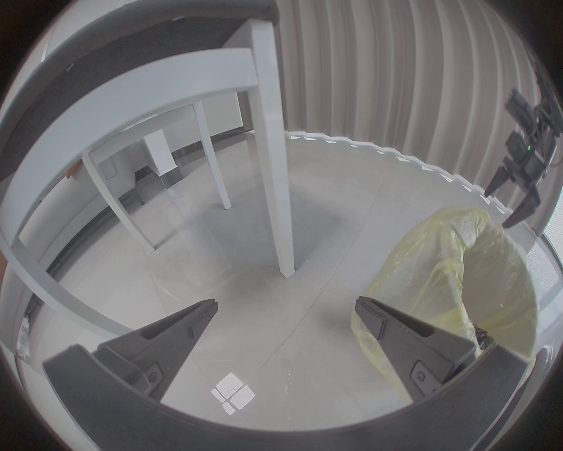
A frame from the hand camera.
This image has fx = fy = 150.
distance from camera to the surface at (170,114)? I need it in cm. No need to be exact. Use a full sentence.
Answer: The z-distance from the camera to the surface at (170,114) is 29 cm.
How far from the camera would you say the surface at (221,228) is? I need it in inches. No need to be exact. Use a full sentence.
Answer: Along the camera's viewing axis, the surface at (221,228) is 20 in out.
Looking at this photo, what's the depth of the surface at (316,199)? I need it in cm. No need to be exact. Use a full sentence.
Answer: In camera coordinates, the surface at (316,199) has a depth of 59 cm.
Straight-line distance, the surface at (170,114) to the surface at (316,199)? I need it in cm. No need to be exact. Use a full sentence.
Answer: The vector from the surface at (170,114) to the surface at (316,199) has a length of 56 cm.
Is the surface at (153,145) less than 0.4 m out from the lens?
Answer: No.
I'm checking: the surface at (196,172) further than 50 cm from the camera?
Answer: Yes.
